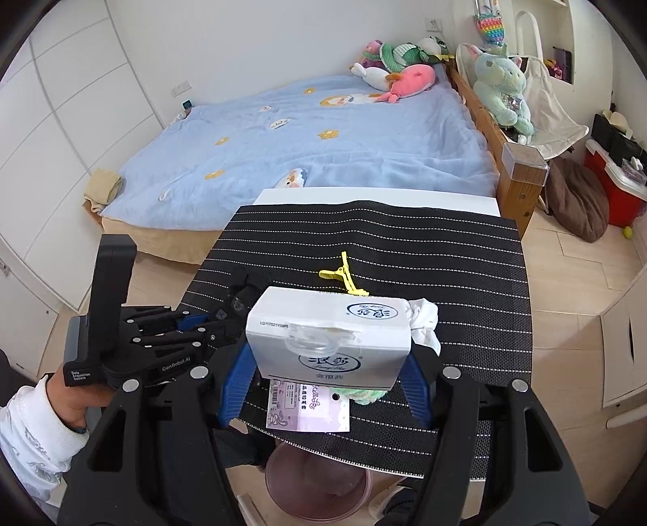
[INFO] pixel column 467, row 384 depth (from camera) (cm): 6.4
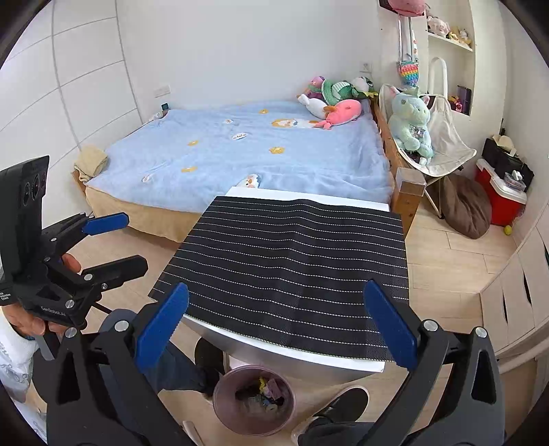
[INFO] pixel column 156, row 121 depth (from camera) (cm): 150.1
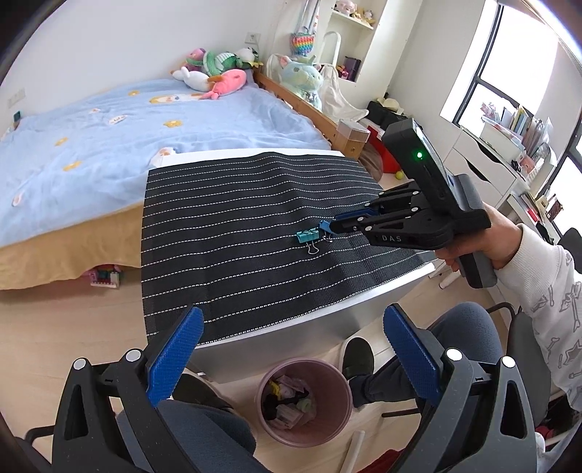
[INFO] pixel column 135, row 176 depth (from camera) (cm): 38.8
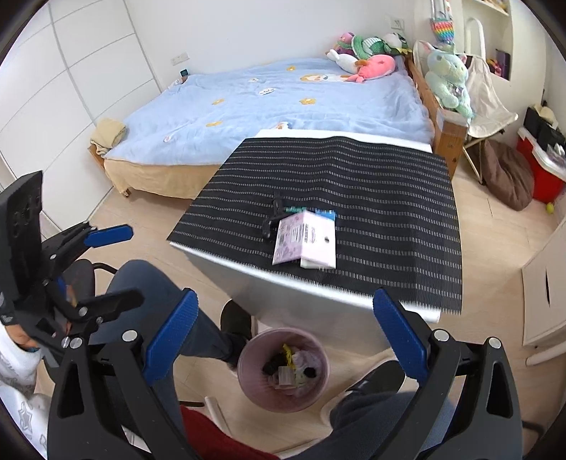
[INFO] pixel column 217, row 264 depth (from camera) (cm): 29.9
